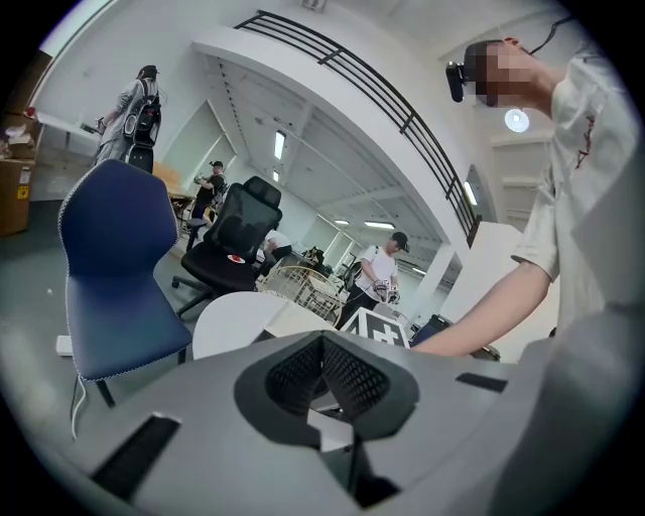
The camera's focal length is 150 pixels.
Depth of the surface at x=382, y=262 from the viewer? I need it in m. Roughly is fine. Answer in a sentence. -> The scene depth at the surface at x=382, y=262 is 1.7 m.
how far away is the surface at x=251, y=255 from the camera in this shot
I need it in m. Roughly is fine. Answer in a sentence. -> The distance from the camera to the surface at x=251, y=255 is 1.3 m.
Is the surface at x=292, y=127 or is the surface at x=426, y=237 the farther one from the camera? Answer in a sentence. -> As for the surface at x=292, y=127 and the surface at x=426, y=237, the farther away is the surface at x=426, y=237.
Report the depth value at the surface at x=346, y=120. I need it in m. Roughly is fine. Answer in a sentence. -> In this image, the depth of the surface at x=346, y=120 is roughly 1.4 m.
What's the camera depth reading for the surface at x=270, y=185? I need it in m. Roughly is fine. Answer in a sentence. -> From the viewpoint of this photo, the surface at x=270, y=185 is 1.2 m away.
